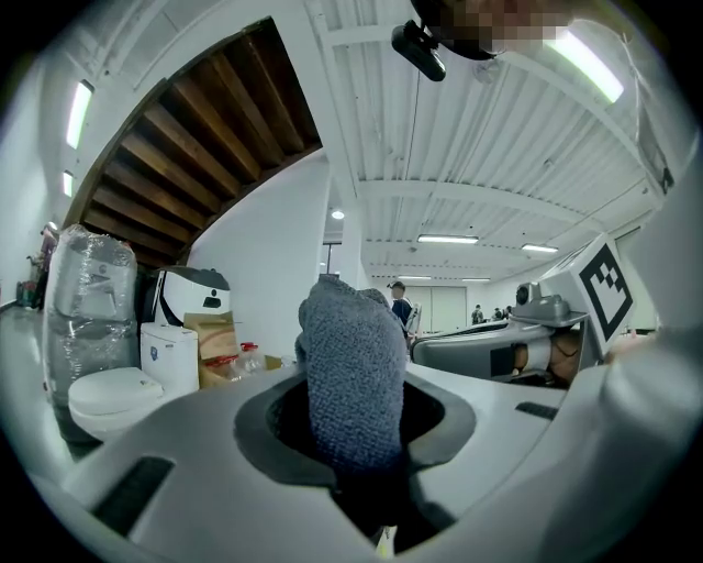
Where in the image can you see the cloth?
[353, 374]

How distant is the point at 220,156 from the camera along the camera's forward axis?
3.342ft

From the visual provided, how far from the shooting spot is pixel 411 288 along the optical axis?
472.8 cm

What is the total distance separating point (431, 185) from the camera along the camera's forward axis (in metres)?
1.827

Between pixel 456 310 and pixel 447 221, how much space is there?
3.008 m

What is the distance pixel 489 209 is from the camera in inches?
83.53

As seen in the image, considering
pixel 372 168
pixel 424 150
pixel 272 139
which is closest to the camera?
pixel 272 139

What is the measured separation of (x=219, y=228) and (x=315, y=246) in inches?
46.48

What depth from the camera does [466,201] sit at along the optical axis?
2.092 metres

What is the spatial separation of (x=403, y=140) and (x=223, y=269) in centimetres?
219.5

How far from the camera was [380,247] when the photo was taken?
3.825m

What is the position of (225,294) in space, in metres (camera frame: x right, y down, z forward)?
(-0.988, 0.110, 1.123)

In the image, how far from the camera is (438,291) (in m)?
4.638

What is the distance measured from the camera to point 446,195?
1805 millimetres

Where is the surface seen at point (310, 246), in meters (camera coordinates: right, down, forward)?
(-0.331, -0.269, 1.303)

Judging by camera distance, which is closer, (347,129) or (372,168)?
(347,129)

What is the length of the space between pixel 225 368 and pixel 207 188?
161.7 cm

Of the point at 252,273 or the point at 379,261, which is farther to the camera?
the point at 379,261
